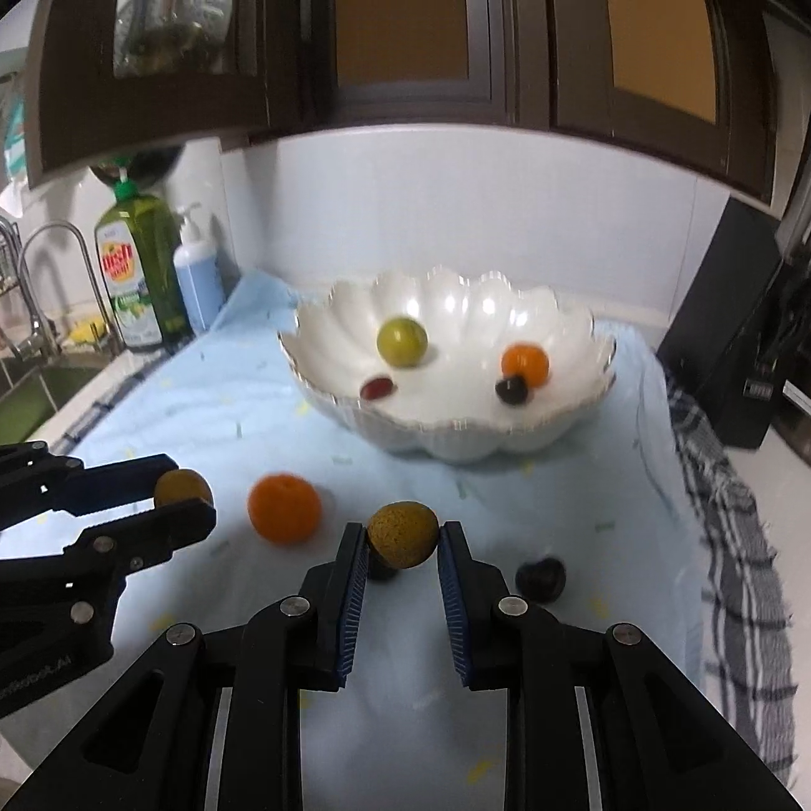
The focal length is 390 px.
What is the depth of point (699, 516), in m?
0.225
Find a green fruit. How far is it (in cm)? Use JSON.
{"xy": [402, 342], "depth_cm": 34.2}
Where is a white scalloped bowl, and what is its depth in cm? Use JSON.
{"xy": [446, 409], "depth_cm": 31.9}
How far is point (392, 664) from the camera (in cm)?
16.8
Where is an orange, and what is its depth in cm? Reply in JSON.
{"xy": [284, 502], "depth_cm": 21.4}
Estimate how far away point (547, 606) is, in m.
0.185
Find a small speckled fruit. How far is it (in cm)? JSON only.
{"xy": [402, 530], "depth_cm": 11.3}
